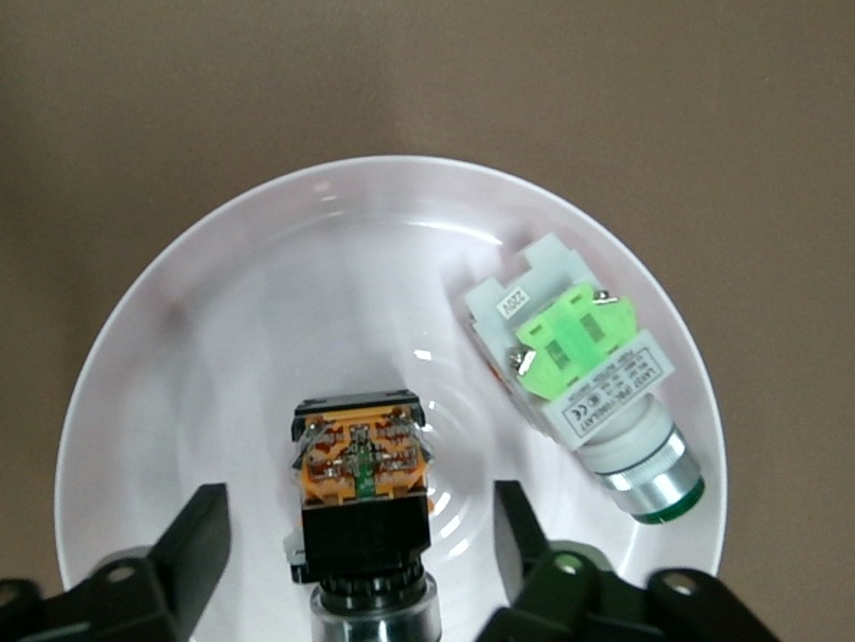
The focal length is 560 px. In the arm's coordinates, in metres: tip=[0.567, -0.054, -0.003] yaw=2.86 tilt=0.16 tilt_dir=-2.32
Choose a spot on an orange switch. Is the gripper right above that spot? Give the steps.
Orange switch: pixel (359, 468)
Going straight down, the gripper lands at: (360, 501)
Gap right in the image ≈ 0.000 m
Gap up in the image ≈ 0.016 m
Image right, in the arm's axes = (cos(yaw), sin(yaw)) = (cos(2.86), sin(2.86)) = (-0.961, 0.278)
Image up, in the arm's axes = (-sin(yaw), cos(yaw)) = (-0.278, -0.961)
Move = gap right × image right + gap up × image up = 0.000 × (-0.961, 0.278) + 0.016 × (-0.278, -0.961) = (-0.004, -0.015) m
New position = tip + move = (0.567, -0.054) + (-0.004, -0.015) = (0.563, -0.069) m
Length of the move = √((-0.004)² + (-0.015)²) = 0.016 m
Lined up (within 0.02 m)? 0.016 < 0.02, so yes
